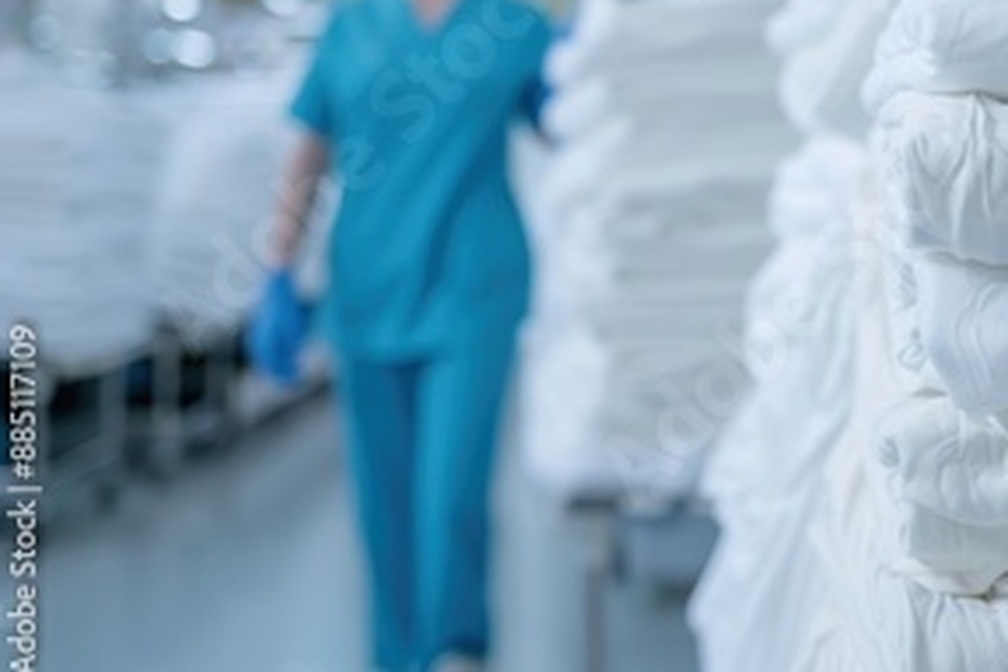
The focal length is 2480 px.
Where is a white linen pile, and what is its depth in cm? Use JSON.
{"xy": [649, 232], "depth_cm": 442.9}
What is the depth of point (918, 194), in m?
2.474
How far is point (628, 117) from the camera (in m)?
4.453
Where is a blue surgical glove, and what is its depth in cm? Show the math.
Position in the image: (278, 327)
Edges: (274, 379), (281, 271)
Apparent size = √((281 - 274)² + (379 - 271)²) = 108 px
Actual size ≈ 20.0 cm
Depth = focal length · actual size / apparent size = 2480 · 20.0 / 108 = 459.3 cm
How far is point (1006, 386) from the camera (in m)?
2.495
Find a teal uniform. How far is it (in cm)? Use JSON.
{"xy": [425, 292], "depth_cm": 449.6}
